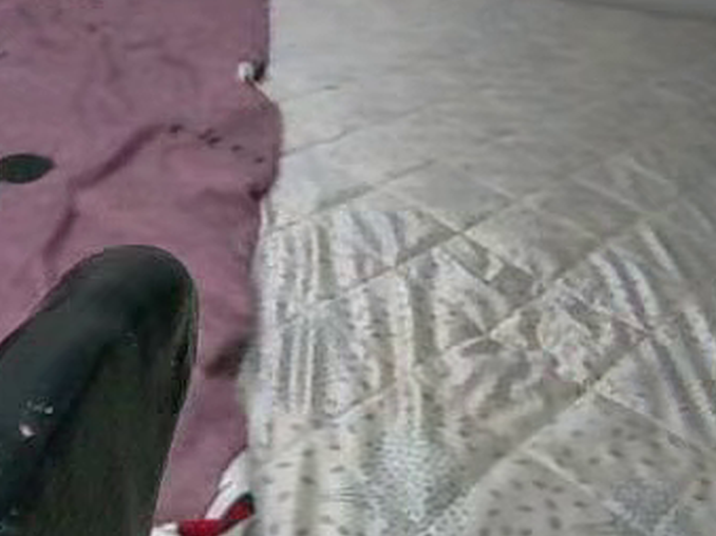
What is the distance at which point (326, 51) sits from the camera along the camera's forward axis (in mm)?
1085

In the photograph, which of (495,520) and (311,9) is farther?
(311,9)

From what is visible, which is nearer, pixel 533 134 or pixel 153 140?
pixel 153 140

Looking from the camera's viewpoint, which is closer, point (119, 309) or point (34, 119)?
point (119, 309)

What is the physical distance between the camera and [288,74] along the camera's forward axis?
1.010m

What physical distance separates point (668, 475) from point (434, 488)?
0.538 feet

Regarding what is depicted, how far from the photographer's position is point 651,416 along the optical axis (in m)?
0.611

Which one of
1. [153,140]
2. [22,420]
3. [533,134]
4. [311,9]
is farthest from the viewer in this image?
[311,9]

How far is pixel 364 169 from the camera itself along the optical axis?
0.850 meters

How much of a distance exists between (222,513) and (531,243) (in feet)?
1.383

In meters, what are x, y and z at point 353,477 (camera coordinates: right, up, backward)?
(-0.002, -0.129, -0.531)

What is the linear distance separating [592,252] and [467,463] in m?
0.308

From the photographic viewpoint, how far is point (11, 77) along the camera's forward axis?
84.7 centimetres

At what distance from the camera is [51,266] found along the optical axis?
24.26 inches

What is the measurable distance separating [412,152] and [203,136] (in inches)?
8.57

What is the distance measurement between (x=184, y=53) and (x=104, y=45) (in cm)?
8.4

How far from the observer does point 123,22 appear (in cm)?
99.5

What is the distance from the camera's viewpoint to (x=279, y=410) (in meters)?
0.569

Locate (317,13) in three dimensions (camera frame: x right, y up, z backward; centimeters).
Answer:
(-5.6, 35.7, -120.0)

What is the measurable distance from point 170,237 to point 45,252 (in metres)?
0.088

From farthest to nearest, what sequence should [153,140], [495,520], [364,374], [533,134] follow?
[533,134] > [153,140] > [364,374] > [495,520]

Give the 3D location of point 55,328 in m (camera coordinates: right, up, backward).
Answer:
(-0.027, -0.005, -0.079)

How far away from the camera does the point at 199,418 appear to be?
504mm
